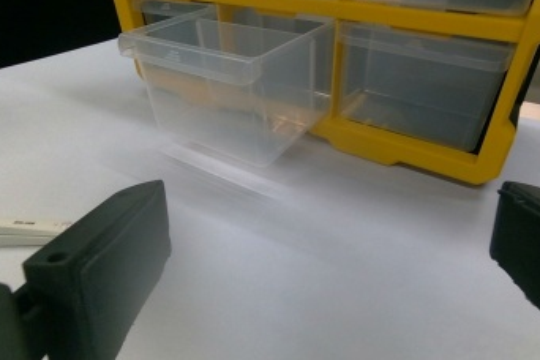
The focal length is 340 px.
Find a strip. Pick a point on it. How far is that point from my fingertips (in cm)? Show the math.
Where the fingertips would meet: at (325, 190), depth ~ 11.2 cm
Strip: at (15, 231), depth ~ 20.8 cm
Forward = object depth - fingertip depth = 20.8 - 11.2 = 9.6 cm
Right of the fingertips ~ -18.2 cm
Down from the fingertips ~ 3.1 cm
Total distance = sqrt(forward**2 + right**2 + down**2) = sqrt(9.6**2 + (-18.2)**2 + 3.1**2) = 20.8 cm
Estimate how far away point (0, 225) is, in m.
0.208
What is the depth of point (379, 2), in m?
0.237
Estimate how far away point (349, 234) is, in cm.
22.2
